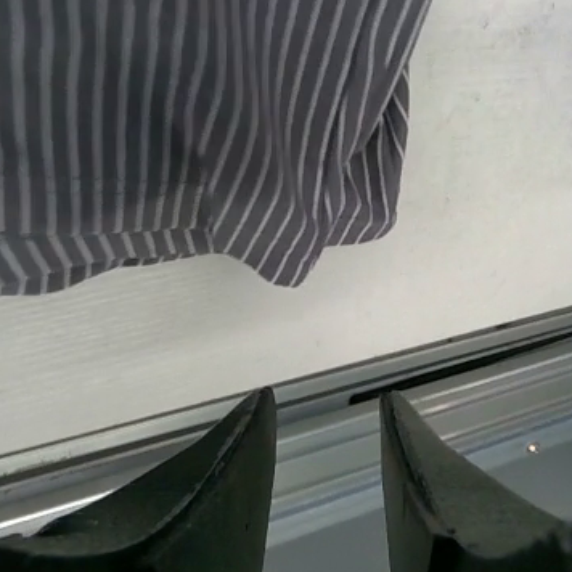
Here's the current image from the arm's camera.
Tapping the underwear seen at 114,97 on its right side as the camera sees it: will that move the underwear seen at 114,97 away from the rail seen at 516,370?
Yes

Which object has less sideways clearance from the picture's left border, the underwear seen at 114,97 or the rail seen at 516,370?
The underwear

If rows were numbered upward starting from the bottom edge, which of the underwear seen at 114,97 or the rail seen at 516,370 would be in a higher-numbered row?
The underwear

